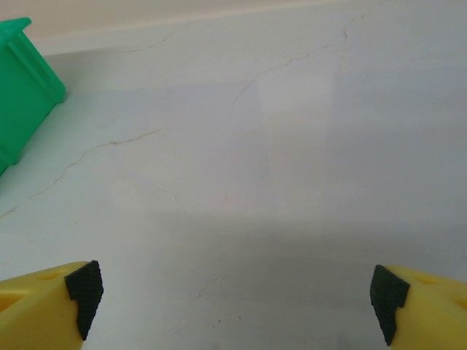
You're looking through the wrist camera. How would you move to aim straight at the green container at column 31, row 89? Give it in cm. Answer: left by 20.6 centimeters, then up by 2.1 centimeters
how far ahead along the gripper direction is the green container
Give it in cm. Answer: around 22.5 centimeters
